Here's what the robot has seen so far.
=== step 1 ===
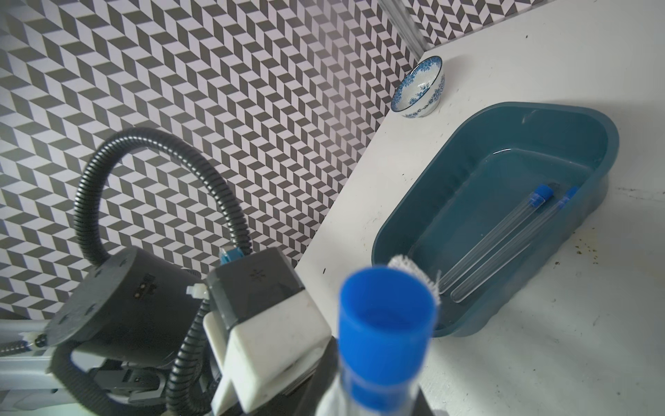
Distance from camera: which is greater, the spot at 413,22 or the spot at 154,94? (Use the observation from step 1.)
the spot at 413,22
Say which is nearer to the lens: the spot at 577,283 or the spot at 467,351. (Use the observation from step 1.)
the spot at 577,283
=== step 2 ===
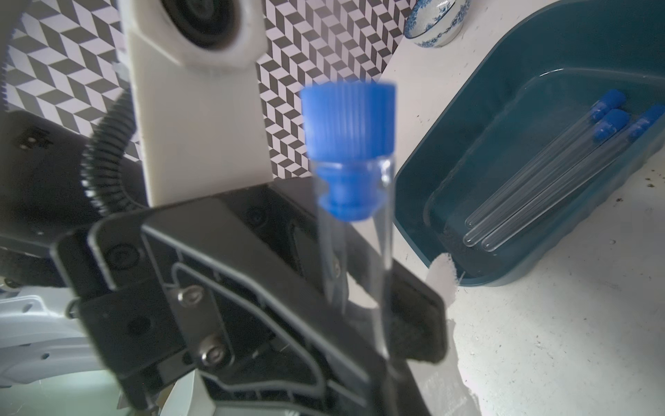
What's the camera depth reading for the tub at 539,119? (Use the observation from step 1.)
0.241 m
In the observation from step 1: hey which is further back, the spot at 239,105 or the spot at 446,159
the spot at 239,105
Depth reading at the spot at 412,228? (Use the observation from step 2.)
0.276 m
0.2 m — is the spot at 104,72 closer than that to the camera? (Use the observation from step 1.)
no
